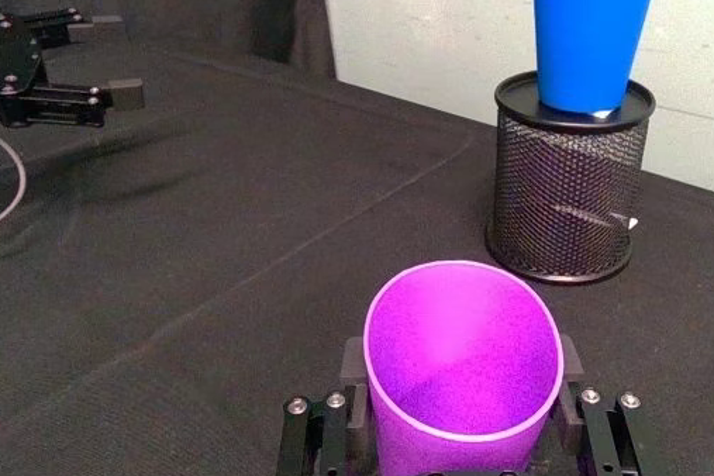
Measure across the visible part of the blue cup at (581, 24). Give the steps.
Physical size ≈ 5.1 cm
Opposite edges: (535, 24), (644, 24)
Size in the image = 644 - 535 = 109 px
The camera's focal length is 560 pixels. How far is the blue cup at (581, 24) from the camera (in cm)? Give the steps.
Distance from the camera = focal length * physical size / size in the image = 560 * 5.1 / 109 = 26.2 cm
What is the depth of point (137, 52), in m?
0.75
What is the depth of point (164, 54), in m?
0.75
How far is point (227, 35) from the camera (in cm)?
90.6
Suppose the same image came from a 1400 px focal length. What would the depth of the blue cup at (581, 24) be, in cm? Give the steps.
Distance from the camera = focal length * physical size / size in the image = 1400 * 5.1 / 109 = 65.5 cm
